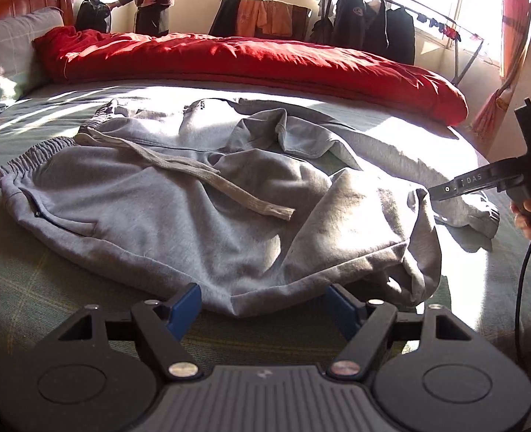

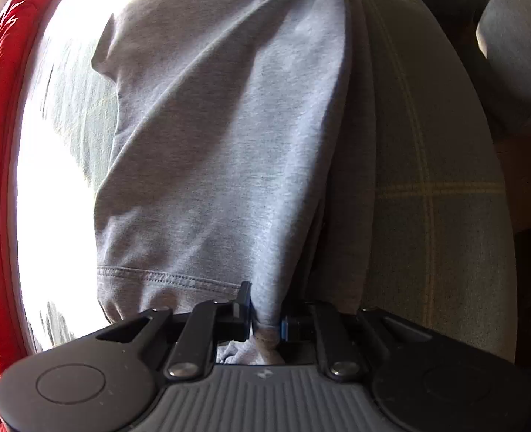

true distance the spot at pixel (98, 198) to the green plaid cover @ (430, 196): 22.5 centimetres.
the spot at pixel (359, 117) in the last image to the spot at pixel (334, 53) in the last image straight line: 4.0 centimetres.
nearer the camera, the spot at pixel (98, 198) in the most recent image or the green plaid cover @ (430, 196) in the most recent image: The green plaid cover @ (430, 196) in the most recent image.
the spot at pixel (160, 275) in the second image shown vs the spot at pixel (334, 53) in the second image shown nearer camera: The spot at pixel (334, 53) in the second image shown.
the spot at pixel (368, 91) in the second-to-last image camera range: 82.5 centimetres.
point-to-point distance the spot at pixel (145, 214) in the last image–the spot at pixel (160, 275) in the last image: 4.3 centimetres.
